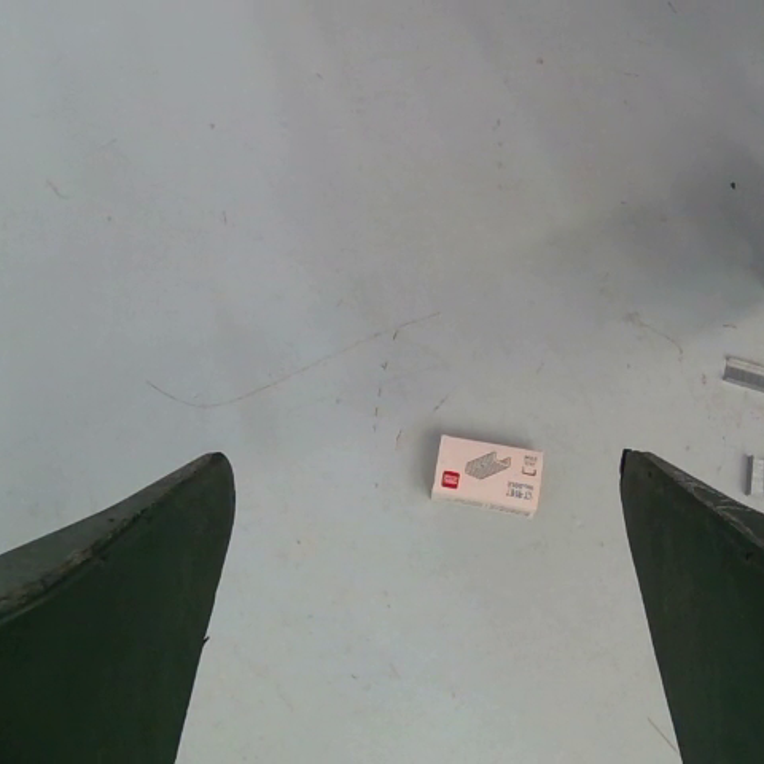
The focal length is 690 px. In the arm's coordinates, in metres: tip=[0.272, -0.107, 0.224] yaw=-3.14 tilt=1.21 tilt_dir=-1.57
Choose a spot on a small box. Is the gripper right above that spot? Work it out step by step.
Small box: pixel (487, 476)
Going straight down, the gripper lands at: (425, 552)
Offset right in the image ≈ 0.032 m
Offset up in the image ≈ 0.036 m
Image right, in the arm's axes = (cos(yaw), sin(yaw)) = (cos(-3.14), sin(-3.14)) = (-1.000, -0.002)
Image up, in the arm's axes = (-sin(yaw), cos(yaw)) = (0.002, -1.000)
Move = offset right * image right + offset up * image up = 0.032 * (-1.000, -0.002) + 0.036 * (0.002, -1.000) = (-0.032, -0.036) m
Goal = tip + move = (0.272, -0.107) + (-0.032, -0.036) = (0.240, -0.143) m
Distance to move = sqrt((-0.032)^2 + (-0.036)^2) = 0.048 m
Lined up (within 0.02 m)? 0.048 >= 0.02, so no
